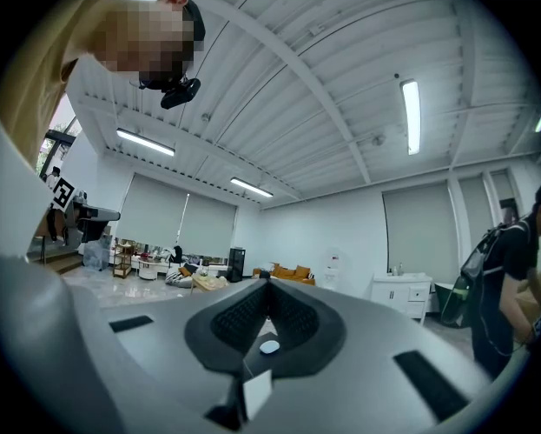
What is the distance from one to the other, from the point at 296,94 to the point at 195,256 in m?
4.471

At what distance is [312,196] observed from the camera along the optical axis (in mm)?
3397

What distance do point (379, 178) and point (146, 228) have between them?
584.1cm

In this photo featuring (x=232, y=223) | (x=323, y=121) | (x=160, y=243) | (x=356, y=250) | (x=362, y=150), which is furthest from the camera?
(x=232, y=223)

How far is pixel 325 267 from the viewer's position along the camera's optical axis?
8.659 feet

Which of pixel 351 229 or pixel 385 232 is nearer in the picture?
pixel 385 232

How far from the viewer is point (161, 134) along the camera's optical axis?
1585mm

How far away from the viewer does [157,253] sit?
2942 mm

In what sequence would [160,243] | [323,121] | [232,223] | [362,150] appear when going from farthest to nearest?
[232,223] > [160,243] > [362,150] > [323,121]

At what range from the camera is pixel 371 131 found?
1.409 meters

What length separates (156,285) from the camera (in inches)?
80.58

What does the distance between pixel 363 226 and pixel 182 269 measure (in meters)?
4.365

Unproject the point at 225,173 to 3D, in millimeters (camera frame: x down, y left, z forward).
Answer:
(-1102, 1140, 3122)

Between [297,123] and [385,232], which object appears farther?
[385,232]

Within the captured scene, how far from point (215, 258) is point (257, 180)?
2867mm

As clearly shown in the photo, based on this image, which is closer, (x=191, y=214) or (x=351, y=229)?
(x=351, y=229)

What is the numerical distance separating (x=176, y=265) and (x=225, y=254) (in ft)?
5.368

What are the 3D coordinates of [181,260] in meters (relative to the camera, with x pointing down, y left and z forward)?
(1.258, 2.531, 3.232)

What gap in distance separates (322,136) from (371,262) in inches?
97.05

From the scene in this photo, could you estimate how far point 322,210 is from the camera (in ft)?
10.719

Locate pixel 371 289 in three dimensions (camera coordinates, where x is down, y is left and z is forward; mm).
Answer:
(1400, -1963, 2022)

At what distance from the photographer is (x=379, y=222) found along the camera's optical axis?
223.1 cm

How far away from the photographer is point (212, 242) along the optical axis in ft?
13.253
